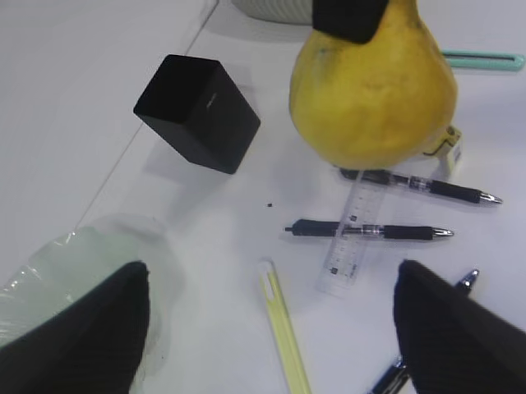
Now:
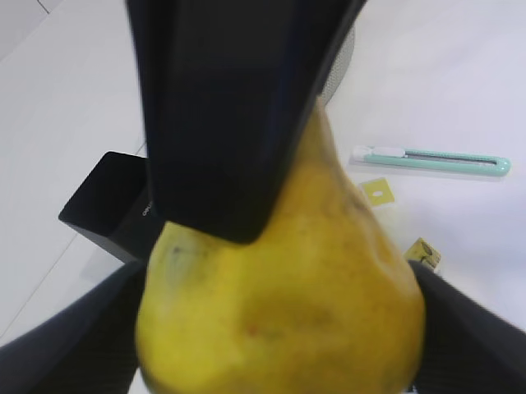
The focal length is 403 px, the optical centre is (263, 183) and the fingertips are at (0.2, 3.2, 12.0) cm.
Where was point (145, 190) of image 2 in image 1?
[209, 83]
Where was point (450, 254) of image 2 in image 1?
[470, 133]
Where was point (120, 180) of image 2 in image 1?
[184, 78]
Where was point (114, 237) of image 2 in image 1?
[186, 124]
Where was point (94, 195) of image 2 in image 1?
[163, 91]
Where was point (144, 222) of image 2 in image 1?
[208, 113]
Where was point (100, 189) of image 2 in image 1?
[167, 85]
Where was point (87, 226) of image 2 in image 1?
[161, 117]
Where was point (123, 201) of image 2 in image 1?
[190, 95]
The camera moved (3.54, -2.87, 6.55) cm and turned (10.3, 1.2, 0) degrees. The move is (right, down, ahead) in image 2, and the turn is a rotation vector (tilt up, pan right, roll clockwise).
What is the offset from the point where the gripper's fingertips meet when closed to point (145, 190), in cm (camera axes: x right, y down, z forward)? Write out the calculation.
Match in image 1: (209, 83)
Lens distortion: small
Corrected for the turn = (209, 83) rotated by (-10.3, -1.2, 0) degrees = (202, 157)
Parallax in x = 202 - 145 = 57 px
Pixels from centre = 202 - 263 = -61 px
Depth = (focal length · move right - pixels from centre · move ahead) / parallax = (403 · 3.54 - (-61) · 6.55) / 57 = (1426.62 - (-399.55)) / 57 = 1826.17 / 57 = 32.0 cm
Right of the camera = (x - centre x) · depth / focal length = (145 - 263) · 32.0 / 403 = -9.4 cm
Down from the camera = (y - centre y) · depth / focal length = (190 - 183) · 32.0 / 403 = 0.6 cm
From the fingertips = (right, down, depth) - fingertips = (-9.4, 0.6, 32.0) - (0.2, 3.2, 12.0) = (-9.6, -2.6, 20.0) cm
Is that point where the fingertips would close? no
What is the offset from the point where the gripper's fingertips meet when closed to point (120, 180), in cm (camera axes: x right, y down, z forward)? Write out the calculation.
Match in image 1: (184, 78)
Lens distortion: small
Corrected for the turn = (184, 78) rotated by (-10.3, -1.2, 0) degrees = (178, 152)
Parallax in x = 178 - 120 = 58 px
Pixels from centre = 178 - 263 = -85 px
Depth = (focal length · move right - pixels from centre · move ahead) / parallax = (403 · 3.54 - (-85) · 6.55) / 58 = (1426.62 - (-556.75)) / 58 = 1983.37 / 58 = 34.2 cm
Right of the camera = (x - centre x) · depth / focal length = (120 - 263) · 34.2 / 403 = -12.1 cm
Down from the camera = (y - centre y) · depth / focal length = (180 - 183) · 34.2 / 403 = -0.3 cm
From the fingertips = (right, down, depth) - fingertips = (-12.1, -0.3, 34.2) - (0.2, 3.2, 12.0) = (-12.3, -3.5, 22.2) cm
Is that point where the fingertips would close? no
